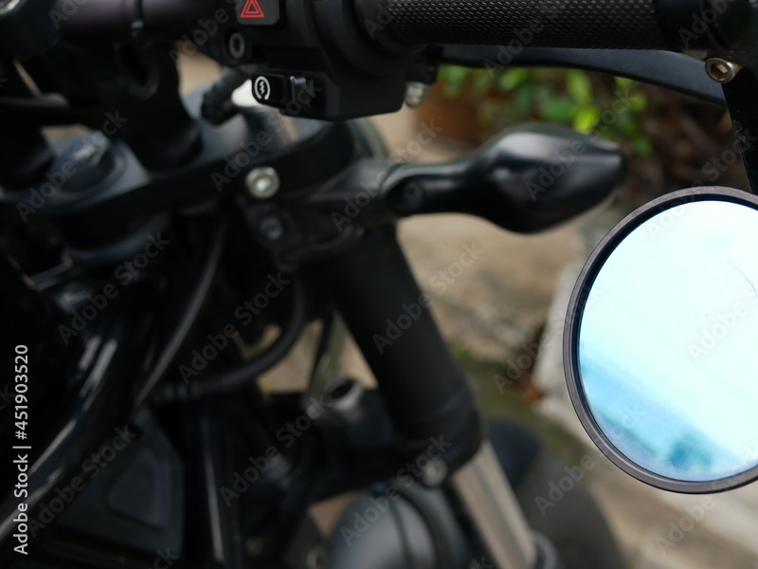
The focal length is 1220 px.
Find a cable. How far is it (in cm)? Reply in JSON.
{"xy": [188, 312], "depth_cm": 52.5}
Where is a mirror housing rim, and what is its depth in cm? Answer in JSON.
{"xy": [583, 297], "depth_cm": 36.3}
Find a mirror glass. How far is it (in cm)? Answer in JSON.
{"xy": [705, 340], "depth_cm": 36.4}
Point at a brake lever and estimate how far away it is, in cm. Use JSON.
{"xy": [637, 70], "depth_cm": 42.6}
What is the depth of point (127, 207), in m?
0.498
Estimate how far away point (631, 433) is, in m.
0.360
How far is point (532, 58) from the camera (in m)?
0.455
